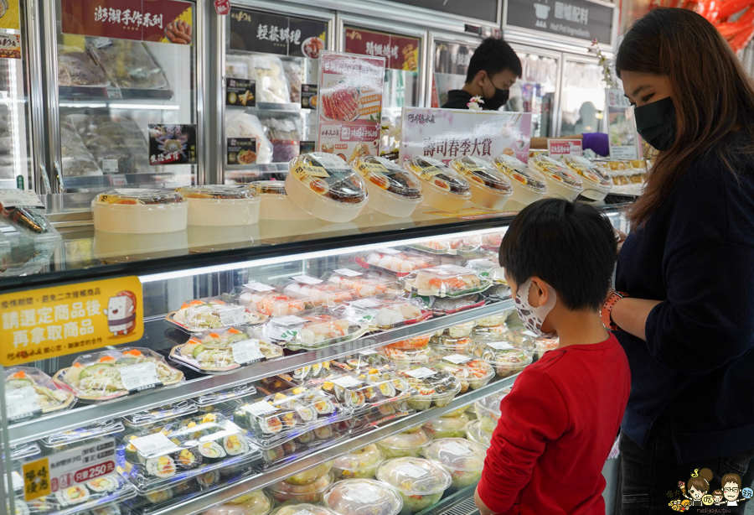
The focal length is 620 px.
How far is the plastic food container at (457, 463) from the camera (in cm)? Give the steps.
Edge pixels: (435, 439), (477, 481)
Real span ≈ 23.2 cm
Apparent span = √((477 − 435)² + (481 − 439)²) = 59 px
Distance from the camera = focal length × real span ÷ apparent span = 620 × 23.2 ÷ 59 = 243.8 cm
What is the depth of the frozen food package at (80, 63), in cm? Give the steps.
Edge pixels: (58, 78), (107, 78)
Real span ≈ 30.1 cm
Apparent span = 107 − 58 = 49 px
Distance from the camera = focal length × real span ÷ apparent span = 620 × 30.1 ÷ 49 = 380.9 cm
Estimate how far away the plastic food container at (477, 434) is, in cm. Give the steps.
Edge pixels: (466, 425), (491, 438)
Real span ≈ 11.8 cm
Apparent span = √((491 − 466)² + (438 − 425)²) = 28 px
Distance from the camera = focal length × real span ÷ apparent span = 620 × 11.8 ÷ 28 = 261.3 cm
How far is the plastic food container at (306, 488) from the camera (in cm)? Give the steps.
Edge pixels: (271, 493), (333, 481)
Real span ≈ 21.6 cm
Apparent span = √((333 − 271)² + (493 − 481)²) = 63 px
Distance from the camera = focal length × real span ÷ apparent span = 620 × 21.6 ÷ 63 = 212.6 cm
